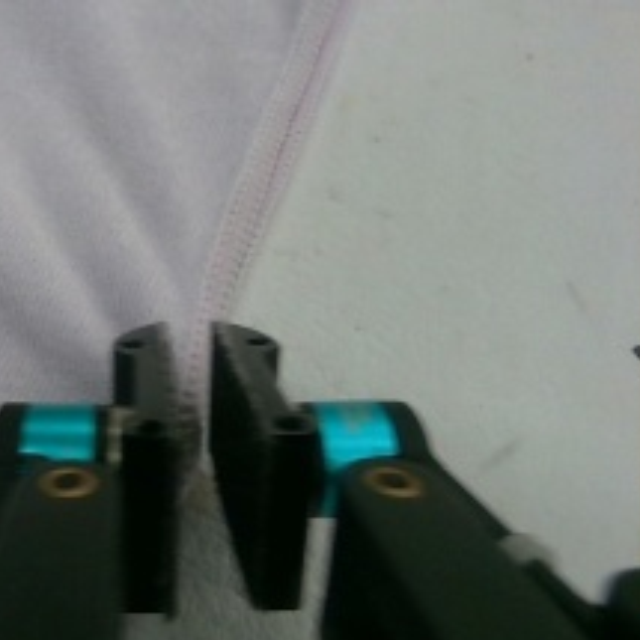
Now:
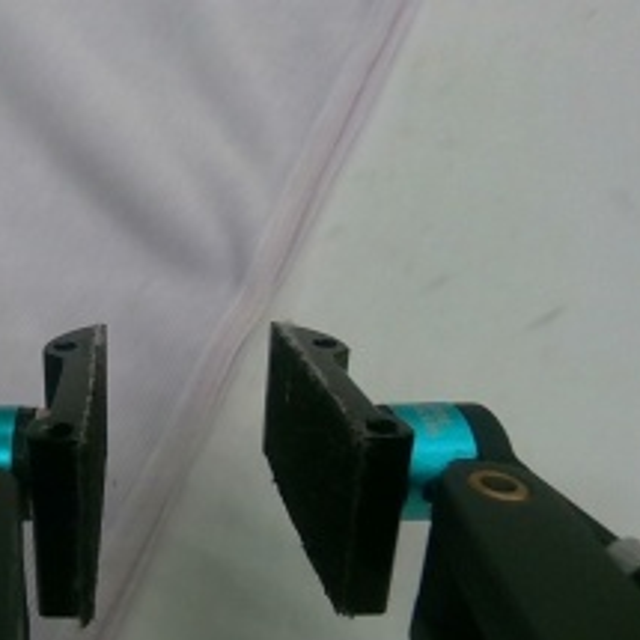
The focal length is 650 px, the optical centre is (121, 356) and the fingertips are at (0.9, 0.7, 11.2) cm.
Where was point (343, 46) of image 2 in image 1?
[264, 81]
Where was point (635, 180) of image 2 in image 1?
[588, 271]
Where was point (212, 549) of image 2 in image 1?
out of view
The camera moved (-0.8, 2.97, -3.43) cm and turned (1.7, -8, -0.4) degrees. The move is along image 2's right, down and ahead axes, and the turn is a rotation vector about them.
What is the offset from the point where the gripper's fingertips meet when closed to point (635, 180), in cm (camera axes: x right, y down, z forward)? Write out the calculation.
Same point in image 1: (588, 271)
Lens distortion: small
With the camera's turn undone = (588, 271) rotated by (-1.7, 8, 0.4) degrees = (741, 285)
Shift in x = 741 - 635 = 106 px
Pixels from centre = 741 - 121 = 620 px
Depth = (focal length * move right - pixels from centre * move ahead) / shift = (650 * (-0.8) - 620 * (-3.43)) / 106 = (-520 - (-2126.6)) / 106 = 1606.6 / 106 = 15.2 cm
Right of the camera: about 12.2 cm
Down from the camera: about -4.2 cm
Offset = (right, down, depth) - fingertips = (12.2, -4.2, 15.2) - (0.9, 0.7, 11.2) = (11.3, -4.9, 4.0) cm
Would closing now pinch that exact spot? no
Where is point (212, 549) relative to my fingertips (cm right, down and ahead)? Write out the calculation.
Same point in image 1: out of view, so can't triangulate
Estimated depth: about 12.1 cm
Right of the camera = (x - centre x) * depth / focal length = (212 - 121) * 12.1 / 650 = 1.7 cm
Down from the camera = (y - centre y) * depth / focal length = (549 - 356) * 12.1 / 650 = 3.6 cm
Offset = (right, down, depth) - fingertips = (1.7, 3.6, 12.1) - (0.9, 0.7, 11.2) = (0.8, 2.9, 0.9) cm
Would closing now pinch that exact spot? no
